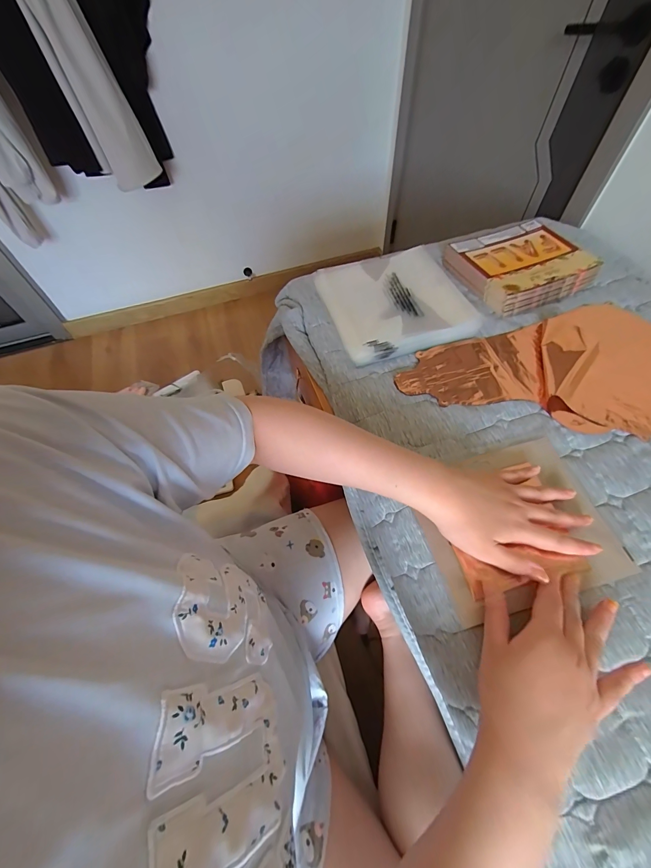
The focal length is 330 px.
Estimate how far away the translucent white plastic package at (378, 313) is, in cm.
56.1
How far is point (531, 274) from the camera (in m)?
0.571
